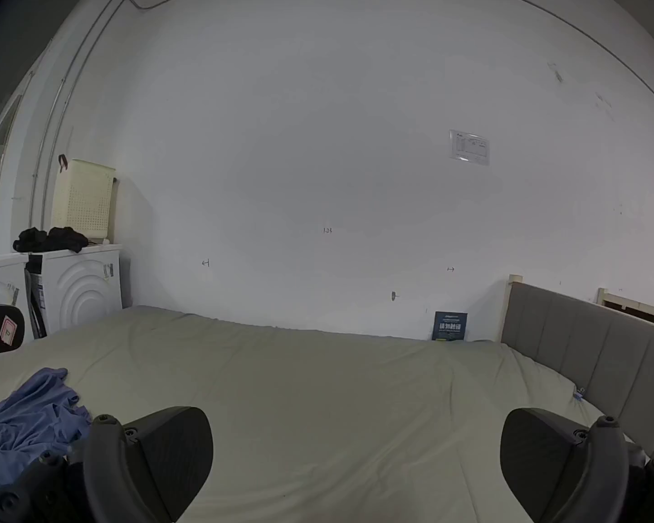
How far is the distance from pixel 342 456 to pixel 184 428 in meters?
0.47

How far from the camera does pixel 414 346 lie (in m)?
0.97

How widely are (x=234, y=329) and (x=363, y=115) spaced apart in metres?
1.18

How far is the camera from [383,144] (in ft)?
3.80

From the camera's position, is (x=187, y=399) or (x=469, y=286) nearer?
(x=187, y=399)

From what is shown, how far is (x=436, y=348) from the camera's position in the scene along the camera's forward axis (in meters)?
0.96

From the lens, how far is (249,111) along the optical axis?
122.9 cm

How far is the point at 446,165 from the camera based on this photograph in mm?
1125

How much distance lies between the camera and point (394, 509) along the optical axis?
0.27 m

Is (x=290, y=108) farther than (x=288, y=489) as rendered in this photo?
Yes

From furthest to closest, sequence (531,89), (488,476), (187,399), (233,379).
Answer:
(531,89)
(233,379)
(187,399)
(488,476)

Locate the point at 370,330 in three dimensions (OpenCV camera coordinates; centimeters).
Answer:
(20.9, 33.4, 121.0)

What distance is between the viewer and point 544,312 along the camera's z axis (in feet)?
2.41

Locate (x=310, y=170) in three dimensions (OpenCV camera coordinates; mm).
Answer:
(-86, -443, 1207)

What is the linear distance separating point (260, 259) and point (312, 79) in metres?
0.99

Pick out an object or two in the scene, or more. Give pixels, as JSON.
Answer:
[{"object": "grey headboard", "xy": [619, 386]}]

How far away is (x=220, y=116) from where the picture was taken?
49.20 inches

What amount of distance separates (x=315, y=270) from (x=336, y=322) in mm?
274
